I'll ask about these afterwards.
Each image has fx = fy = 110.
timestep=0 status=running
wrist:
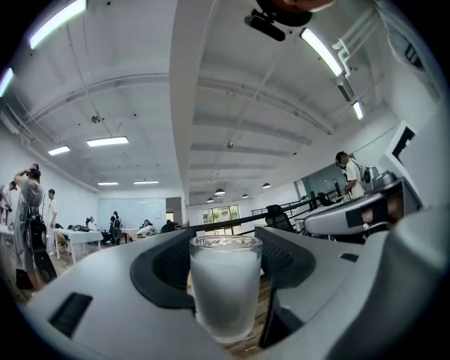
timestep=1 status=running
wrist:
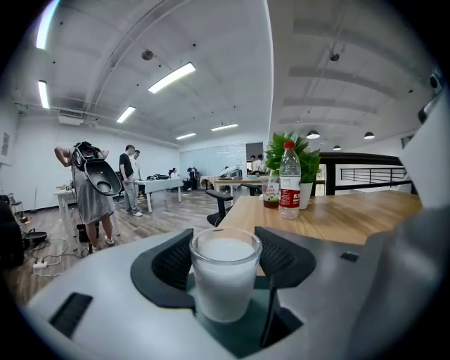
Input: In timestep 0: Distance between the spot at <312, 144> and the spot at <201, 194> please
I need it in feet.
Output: 27 feet
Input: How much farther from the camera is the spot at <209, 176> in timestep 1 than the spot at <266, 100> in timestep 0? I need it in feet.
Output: 10 feet
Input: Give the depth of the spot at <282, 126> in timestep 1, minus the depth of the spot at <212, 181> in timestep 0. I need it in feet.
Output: -7 feet
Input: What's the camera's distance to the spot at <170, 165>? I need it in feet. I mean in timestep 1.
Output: 19 feet
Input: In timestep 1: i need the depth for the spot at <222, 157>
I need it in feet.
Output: 19 feet
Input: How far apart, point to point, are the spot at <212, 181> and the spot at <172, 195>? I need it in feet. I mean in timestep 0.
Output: 9 feet
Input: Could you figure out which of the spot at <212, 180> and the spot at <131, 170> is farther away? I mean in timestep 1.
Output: The spot at <212, 180>
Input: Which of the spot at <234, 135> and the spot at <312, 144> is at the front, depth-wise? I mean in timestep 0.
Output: The spot at <234, 135>
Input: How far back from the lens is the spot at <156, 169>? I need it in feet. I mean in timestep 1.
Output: 16 feet
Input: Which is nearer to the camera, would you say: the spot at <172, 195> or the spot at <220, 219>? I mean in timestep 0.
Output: The spot at <172, 195>
